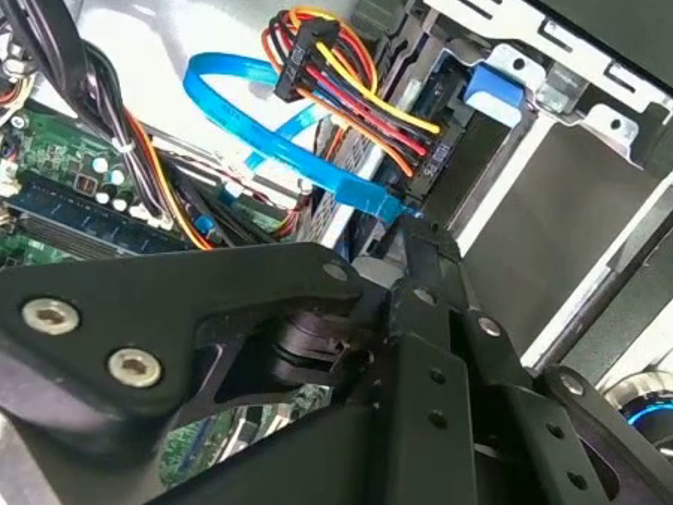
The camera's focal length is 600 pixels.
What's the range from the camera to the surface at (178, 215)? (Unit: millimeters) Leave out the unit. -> 285
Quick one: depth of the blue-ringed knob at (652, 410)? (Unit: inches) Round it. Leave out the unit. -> 16
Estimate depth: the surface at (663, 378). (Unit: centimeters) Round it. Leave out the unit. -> 41
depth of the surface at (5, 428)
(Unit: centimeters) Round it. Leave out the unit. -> 7
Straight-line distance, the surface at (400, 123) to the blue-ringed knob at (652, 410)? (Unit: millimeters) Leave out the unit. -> 339
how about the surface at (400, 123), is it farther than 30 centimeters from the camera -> no
